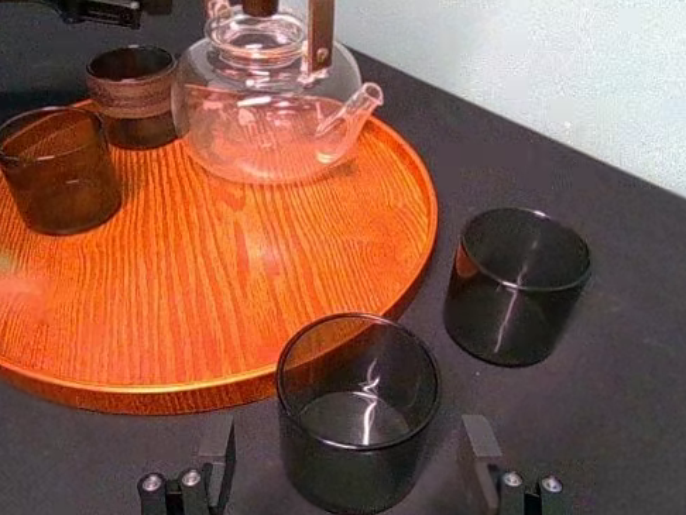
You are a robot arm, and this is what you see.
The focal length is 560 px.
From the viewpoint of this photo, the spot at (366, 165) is 436 millimetres away.
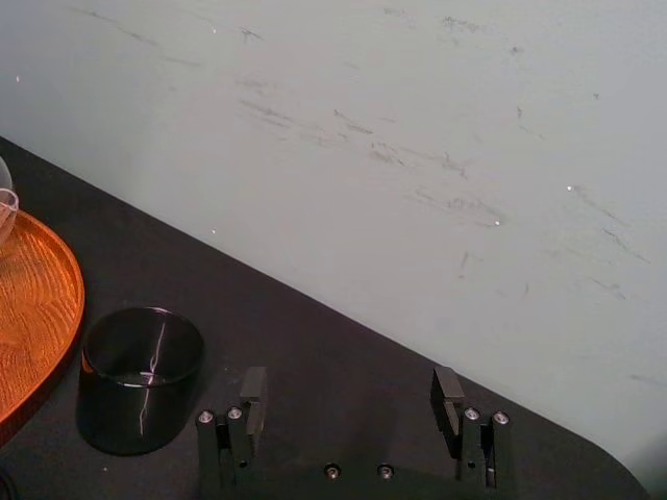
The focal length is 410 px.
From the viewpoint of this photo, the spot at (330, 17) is 349 millimetres away.
